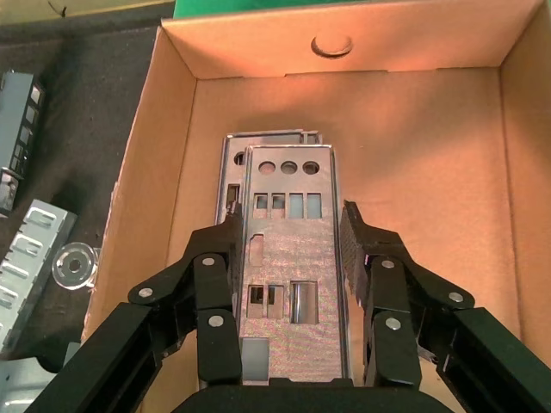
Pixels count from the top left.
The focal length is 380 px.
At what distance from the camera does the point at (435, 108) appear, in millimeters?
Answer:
Around 203mm.
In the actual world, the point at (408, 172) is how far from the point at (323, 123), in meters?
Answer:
That's roughly 0.054m.
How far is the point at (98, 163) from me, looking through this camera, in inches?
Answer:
It's 12.5in away.
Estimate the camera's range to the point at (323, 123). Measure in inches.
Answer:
Maybe 8.4in.
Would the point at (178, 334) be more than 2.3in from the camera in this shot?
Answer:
yes
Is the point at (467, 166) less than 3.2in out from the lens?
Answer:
no
